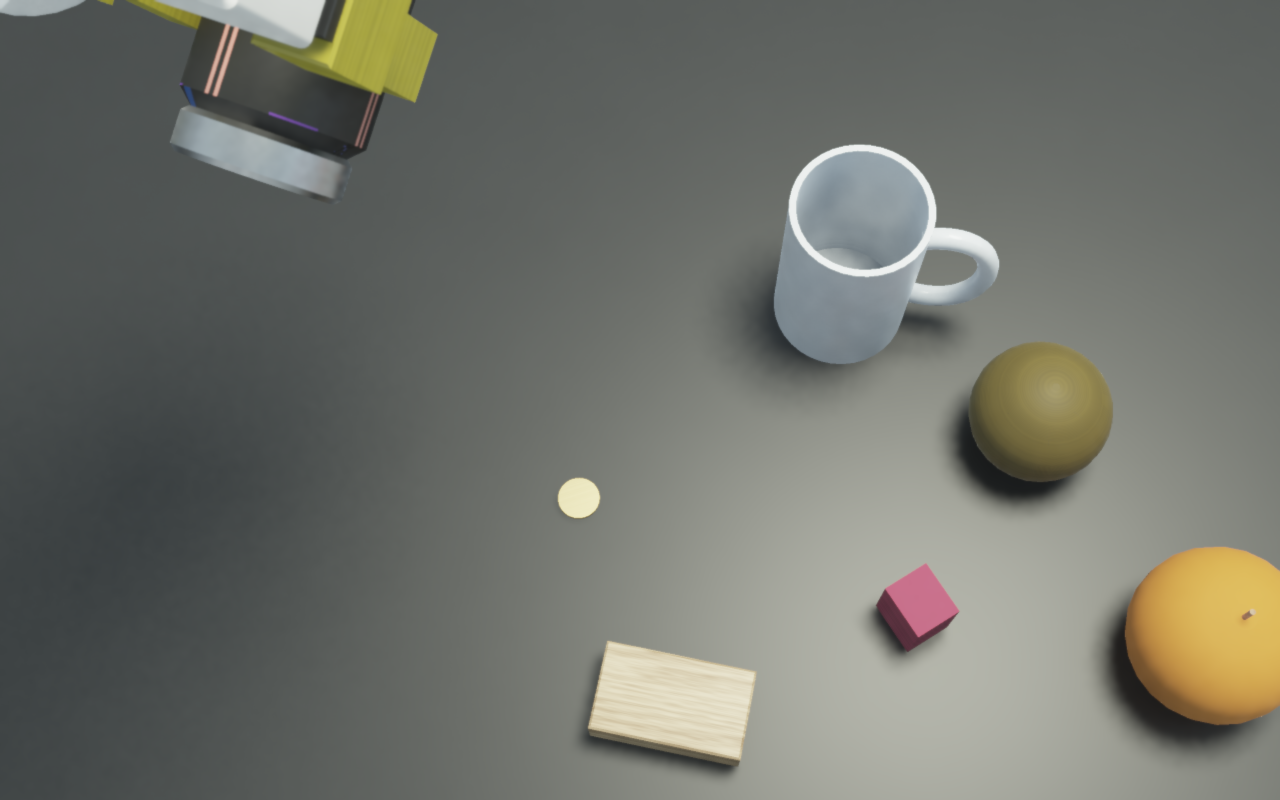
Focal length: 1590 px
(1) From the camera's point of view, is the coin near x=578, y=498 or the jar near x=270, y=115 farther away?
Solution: the coin
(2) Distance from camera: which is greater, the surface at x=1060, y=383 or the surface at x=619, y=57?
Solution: the surface at x=619, y=57
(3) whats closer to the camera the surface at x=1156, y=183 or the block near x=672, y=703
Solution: the block near x=672, y=703
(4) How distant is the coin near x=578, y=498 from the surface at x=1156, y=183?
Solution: 0.346 metres
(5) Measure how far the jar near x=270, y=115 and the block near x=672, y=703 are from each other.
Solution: 0.353 metres
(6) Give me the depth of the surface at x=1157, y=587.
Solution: 0.705 metres
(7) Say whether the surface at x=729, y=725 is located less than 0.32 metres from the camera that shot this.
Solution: no
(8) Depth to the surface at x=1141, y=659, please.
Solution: 0.706 metres
